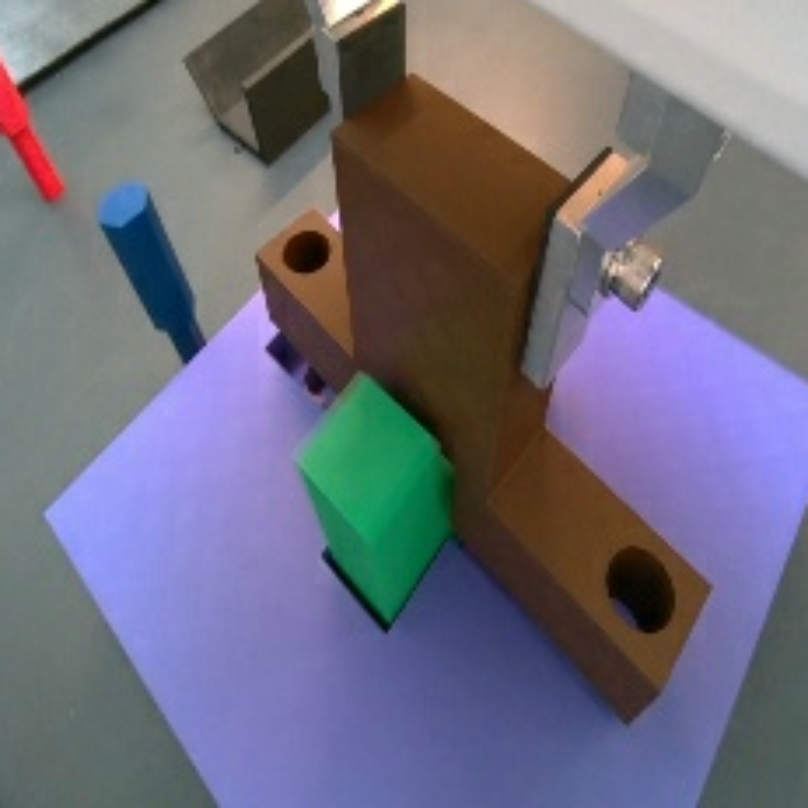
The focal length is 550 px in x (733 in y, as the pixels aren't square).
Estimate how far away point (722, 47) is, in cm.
6.0
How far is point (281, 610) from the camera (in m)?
0.197
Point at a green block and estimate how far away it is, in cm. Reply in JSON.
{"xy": [376, 498], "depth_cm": 15.3}
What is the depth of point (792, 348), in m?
0.294
